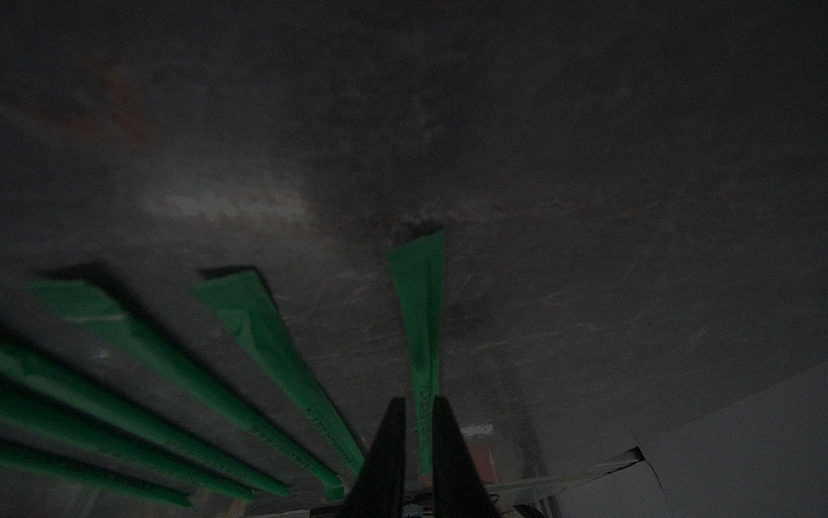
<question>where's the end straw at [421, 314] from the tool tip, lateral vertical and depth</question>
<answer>0.0 inches to the right, 1.4 inches up, 0.1 inches forward.</answer>
